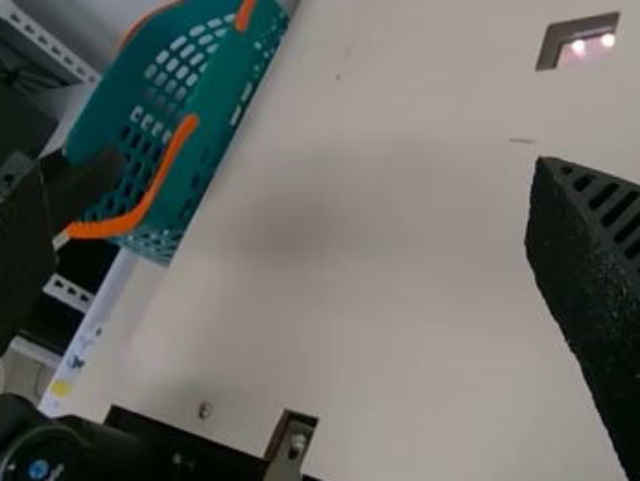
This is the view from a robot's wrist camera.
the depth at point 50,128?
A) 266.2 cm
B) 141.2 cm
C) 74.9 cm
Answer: B
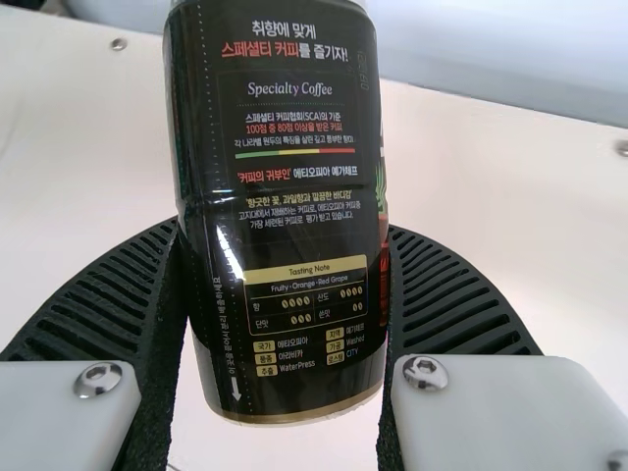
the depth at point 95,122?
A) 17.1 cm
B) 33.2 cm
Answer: B
